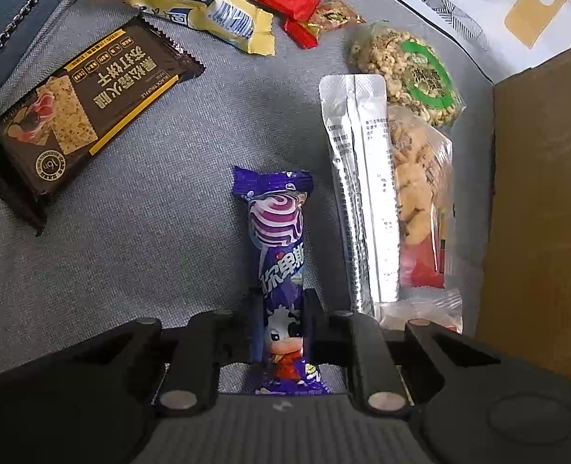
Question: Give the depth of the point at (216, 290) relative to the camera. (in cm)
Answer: It's 16.4 centimetres away.

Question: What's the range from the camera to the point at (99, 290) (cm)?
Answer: 14.2 centimetres.

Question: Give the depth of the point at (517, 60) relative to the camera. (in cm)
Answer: Around 34.4 centimetres.

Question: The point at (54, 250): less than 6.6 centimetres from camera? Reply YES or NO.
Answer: NO

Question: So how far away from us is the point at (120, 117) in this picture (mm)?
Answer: Its depth is about 143 millimetres.

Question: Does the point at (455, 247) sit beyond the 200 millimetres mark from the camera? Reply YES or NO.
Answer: YES

